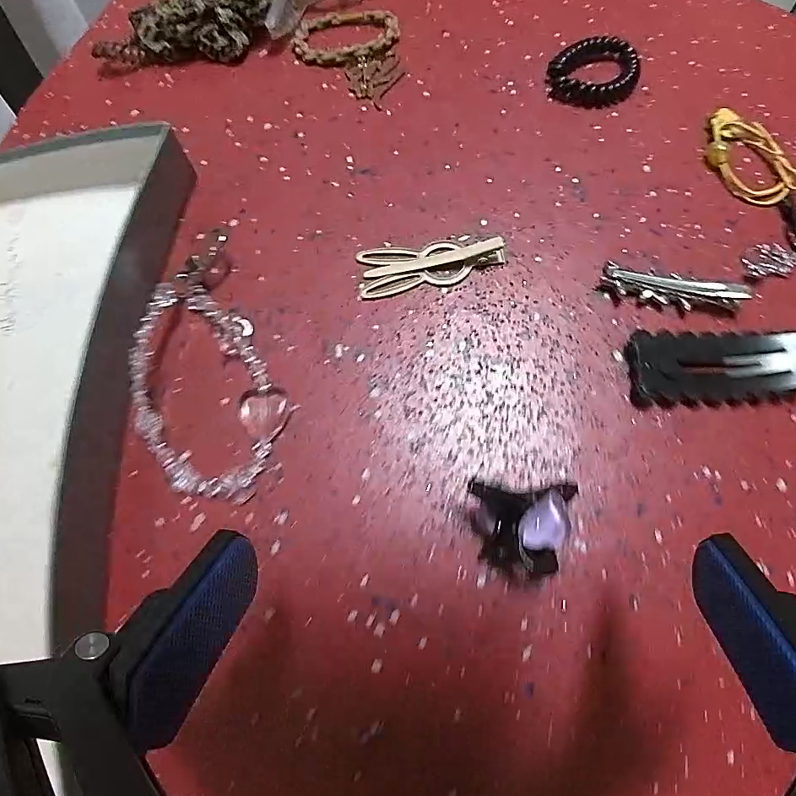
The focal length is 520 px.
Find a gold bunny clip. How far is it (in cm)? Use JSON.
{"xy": [429, 262], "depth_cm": 19.1}
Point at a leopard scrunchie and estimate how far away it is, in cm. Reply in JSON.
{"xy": [205, 10], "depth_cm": 20.5}
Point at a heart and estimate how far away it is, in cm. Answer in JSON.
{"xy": [196, 383], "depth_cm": 17.4}
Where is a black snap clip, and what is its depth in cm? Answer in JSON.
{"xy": [719, 367], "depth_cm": 18.4}
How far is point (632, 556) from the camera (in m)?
0.17
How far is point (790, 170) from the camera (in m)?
0.22
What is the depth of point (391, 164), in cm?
20.9
